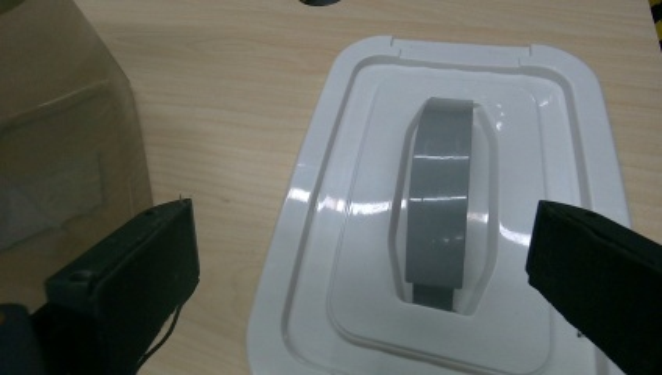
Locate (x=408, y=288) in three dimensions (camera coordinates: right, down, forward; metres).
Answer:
(0.038, 0.050, 0.166)

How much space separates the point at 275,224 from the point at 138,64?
0.199 meters

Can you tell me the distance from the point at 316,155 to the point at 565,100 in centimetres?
16.1

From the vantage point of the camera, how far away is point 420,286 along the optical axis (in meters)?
0.160

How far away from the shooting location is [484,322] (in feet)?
0.523

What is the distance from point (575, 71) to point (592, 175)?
75 mm

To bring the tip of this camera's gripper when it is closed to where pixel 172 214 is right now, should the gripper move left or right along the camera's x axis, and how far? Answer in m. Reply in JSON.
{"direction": "left", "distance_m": 0.043}

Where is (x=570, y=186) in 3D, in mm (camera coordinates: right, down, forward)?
(133, 0, 187)

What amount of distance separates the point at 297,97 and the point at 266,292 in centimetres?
13.9

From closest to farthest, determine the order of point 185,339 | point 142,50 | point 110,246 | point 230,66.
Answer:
1. point 110,246
2. point 185,339
3. point 230,66
4. point 142,50

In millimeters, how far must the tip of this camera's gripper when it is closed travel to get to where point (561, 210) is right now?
57

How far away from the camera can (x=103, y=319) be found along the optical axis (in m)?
0.053

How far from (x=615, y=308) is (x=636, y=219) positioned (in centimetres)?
15.2

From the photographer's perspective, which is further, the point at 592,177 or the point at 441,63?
the point at 441,63

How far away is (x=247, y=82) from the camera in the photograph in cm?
25.7

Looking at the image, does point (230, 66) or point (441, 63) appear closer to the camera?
point (441, 63)

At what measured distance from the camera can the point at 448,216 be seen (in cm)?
14.4

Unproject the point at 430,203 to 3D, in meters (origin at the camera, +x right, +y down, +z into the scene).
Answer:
(0.043, 0.007, 0.146)

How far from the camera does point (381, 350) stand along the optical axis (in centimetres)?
15.4

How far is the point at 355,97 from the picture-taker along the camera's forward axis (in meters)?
0.235

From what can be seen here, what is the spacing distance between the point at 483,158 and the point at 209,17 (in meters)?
0.262

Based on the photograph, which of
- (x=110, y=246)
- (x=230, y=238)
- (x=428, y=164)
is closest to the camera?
(x=110, y=246)

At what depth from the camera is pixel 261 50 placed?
0.897 ft

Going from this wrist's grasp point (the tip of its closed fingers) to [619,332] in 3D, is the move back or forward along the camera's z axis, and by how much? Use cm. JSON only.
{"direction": "back", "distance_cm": 4.9}

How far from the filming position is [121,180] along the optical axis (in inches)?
8.77

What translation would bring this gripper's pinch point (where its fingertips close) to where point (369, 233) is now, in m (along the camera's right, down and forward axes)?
(0.012, 0.018, 0.071)
